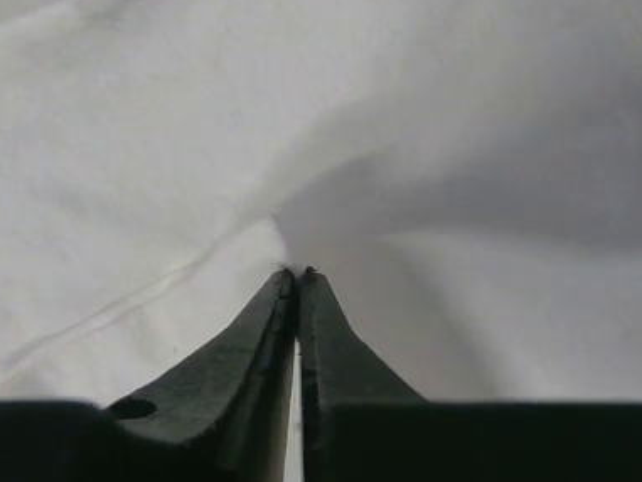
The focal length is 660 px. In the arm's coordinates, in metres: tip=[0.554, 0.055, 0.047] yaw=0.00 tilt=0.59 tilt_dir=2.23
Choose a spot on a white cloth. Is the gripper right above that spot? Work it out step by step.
White cloth: at (112, 59)
Going straight down, the gripper lands at: (341, 235)
Offset right in the image ≈ -0.066 m
Offset up in the image ≈ 0.041 m
Image right, in the arm's axes = (cos(yaw), sin(yaw)) = (cos(0.00), sin(0.00)) = (1.000, 0.000)
Image up, in the arm's axes = (-sin(yaw), cos(yaw)) = (0.000, 1.000)
Move = offset right · image right + offset up · image up = -0.066 · (1.000, 0.000) + 0.041 · (0.000, 1.000) = (-0.066, 0.041) m
Goal = tip + move = (0.554, 0.055) + (-0.066, 0.041) = (0.488, 0.096) m
Distance to move = √((-0.066)² + 0.041²) = 0.078 m
Lined up (within 0.02 m)? 0.078 ≥ 0.02, so no
